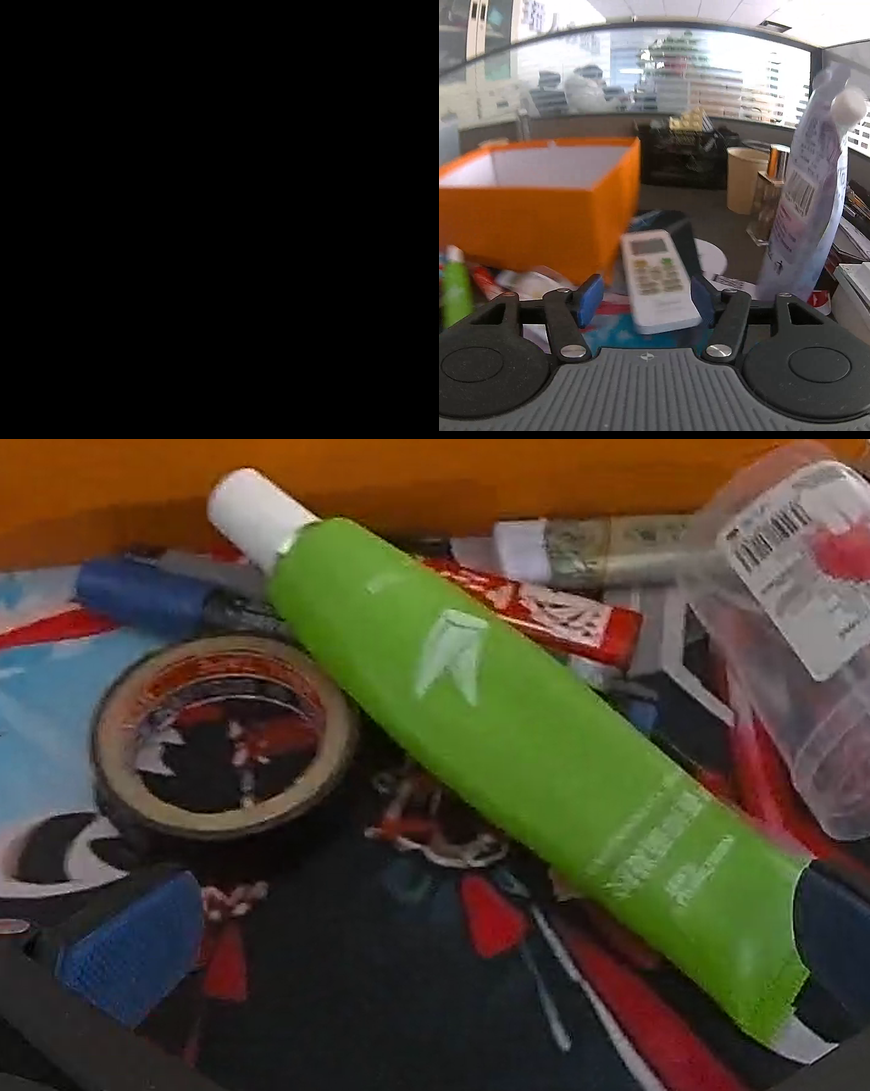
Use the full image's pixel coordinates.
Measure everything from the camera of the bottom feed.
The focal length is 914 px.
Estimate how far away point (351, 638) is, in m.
0.178
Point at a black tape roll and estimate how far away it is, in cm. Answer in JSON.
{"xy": [224, 753], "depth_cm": 18.8}
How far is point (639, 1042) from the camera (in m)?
0.148
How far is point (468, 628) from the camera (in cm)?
17.4
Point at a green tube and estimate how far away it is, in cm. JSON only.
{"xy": [501, 747], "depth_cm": 16.4}
